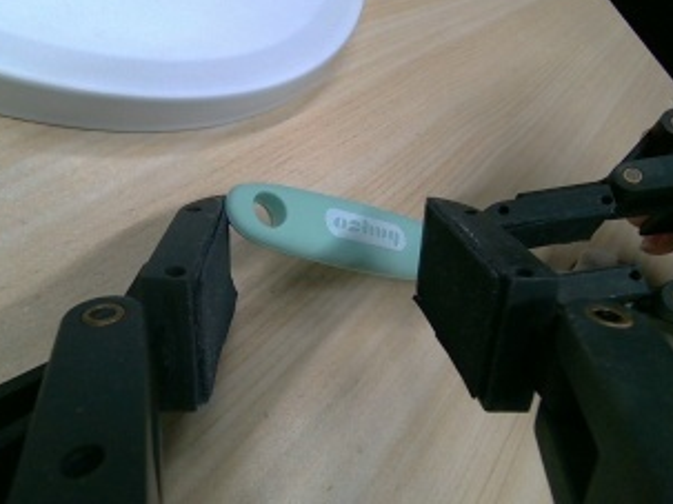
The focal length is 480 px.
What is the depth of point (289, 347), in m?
0.11
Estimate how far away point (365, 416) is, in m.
0.12
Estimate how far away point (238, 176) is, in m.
0.12
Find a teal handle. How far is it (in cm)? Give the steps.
Position in the image: (332, 232)
Edges: (315, 261), (332, 196)
Size in pixels = sqrt((332 - 315)^2 + (261 - 196)^2) = 67 px
Real size: about 1.4 cm
Distance from the camera = focal length * real size / size in pixels = 480 * 1.4 / 67 = 10.0 cm
